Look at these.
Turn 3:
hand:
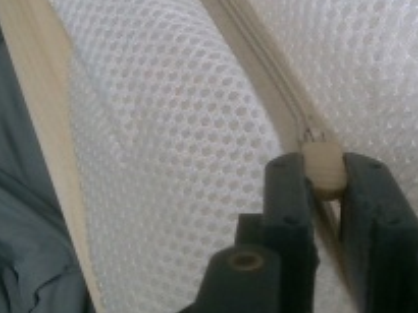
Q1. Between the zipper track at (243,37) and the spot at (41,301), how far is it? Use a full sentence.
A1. In the real scene, the spot at (41,301) and the zipper track at (243,37) are separated by 0.181 metres, point to point.

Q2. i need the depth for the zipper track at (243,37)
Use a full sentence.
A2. The camera sees the zipper track at (243,37) at a depth of 0.132 metres.

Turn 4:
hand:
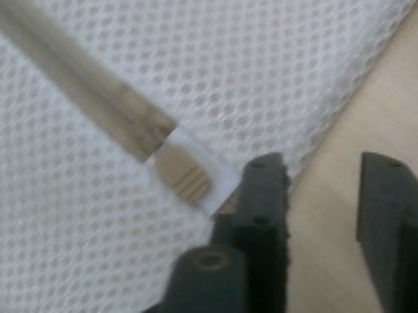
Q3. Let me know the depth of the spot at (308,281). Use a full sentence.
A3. The spot at (308,281) has a depth from the camera of 0.139 metres.

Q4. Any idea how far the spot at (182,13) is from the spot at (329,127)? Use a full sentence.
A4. A straight line from the spot at (182,13) to the spot at (329,127) would be 0.069 metres long.

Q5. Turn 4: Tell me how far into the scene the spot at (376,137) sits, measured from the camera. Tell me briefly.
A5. The spot at (376,137) sits 0.139 metres from the camera.

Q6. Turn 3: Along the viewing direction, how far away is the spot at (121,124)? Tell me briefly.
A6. The spot at (121,124) is at a depth of 0.138 metres.

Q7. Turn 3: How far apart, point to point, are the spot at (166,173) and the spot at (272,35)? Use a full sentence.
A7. The straight-line distance between the spot at (166,173) and the spot at (272,35) is 0.054 metres.

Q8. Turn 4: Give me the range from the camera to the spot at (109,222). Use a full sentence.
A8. The spot at (109,222) appears at a camera distance of 0.153 metres.

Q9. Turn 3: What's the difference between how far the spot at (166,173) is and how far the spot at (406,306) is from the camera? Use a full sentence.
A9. The distance from the camera to the spot at (166,173) exceeds that to the spot at (406,306) by 0.050 metres.

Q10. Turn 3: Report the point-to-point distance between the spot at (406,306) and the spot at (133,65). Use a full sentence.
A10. The spot at (406,306) and the spot at (133,65) sit about 0.099 metres from each other.

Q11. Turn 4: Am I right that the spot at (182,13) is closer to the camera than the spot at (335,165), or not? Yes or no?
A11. no

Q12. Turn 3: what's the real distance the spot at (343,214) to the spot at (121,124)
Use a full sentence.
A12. Taking depth into account, the spot at (343,214) and the spot at (121,124) are 0.075 metres apart.

